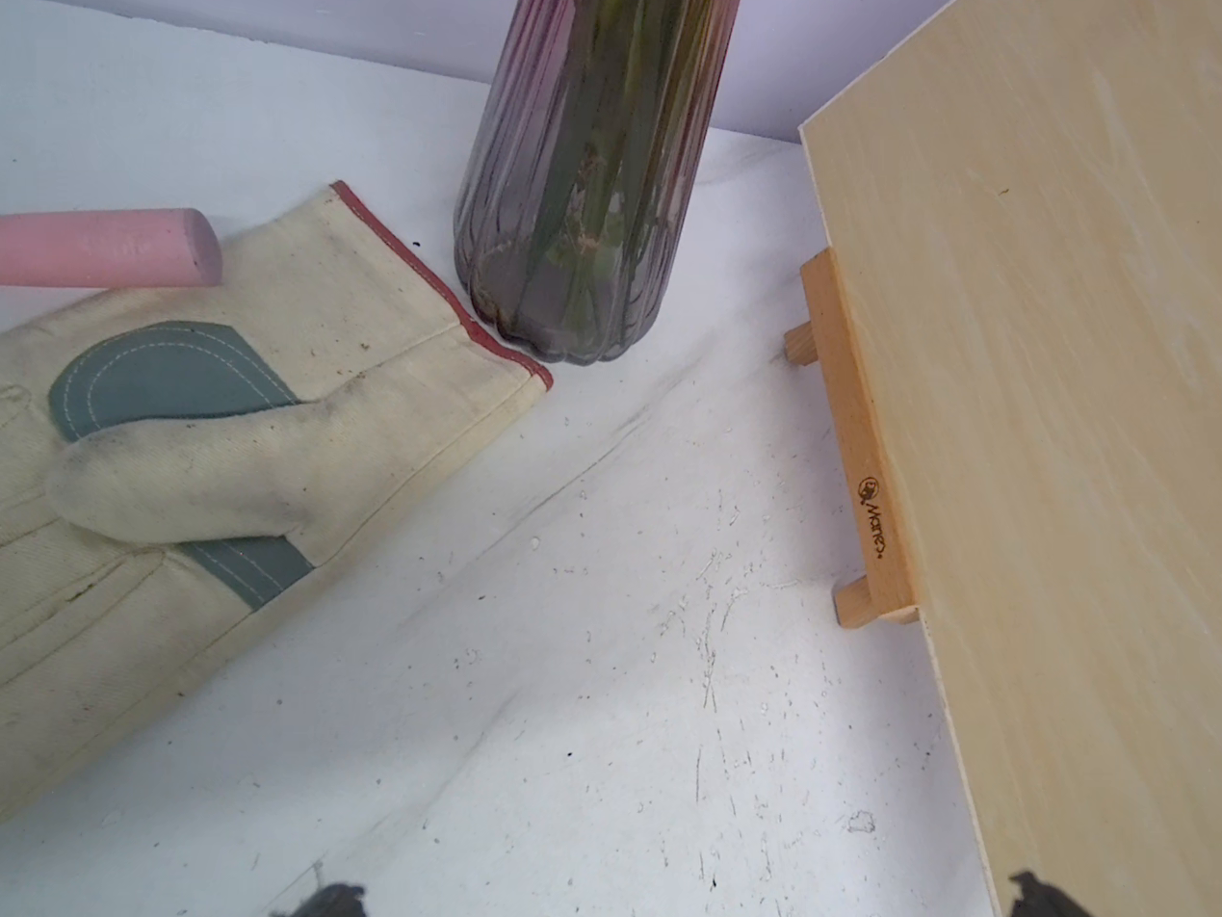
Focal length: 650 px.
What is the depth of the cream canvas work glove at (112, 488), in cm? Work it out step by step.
Real span ≈ 13.4 cm
Endpoints: (7, 333), (228, 658)
Span in pixels = √((228 - 7)² + (658 - 333)²) = 393 px
Depth = focal length × real span / span in pixels = 650 × 13.4 / 393 = 22.2 cm
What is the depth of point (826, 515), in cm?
35.8
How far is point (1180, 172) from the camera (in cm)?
23.5
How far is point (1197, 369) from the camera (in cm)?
22.6
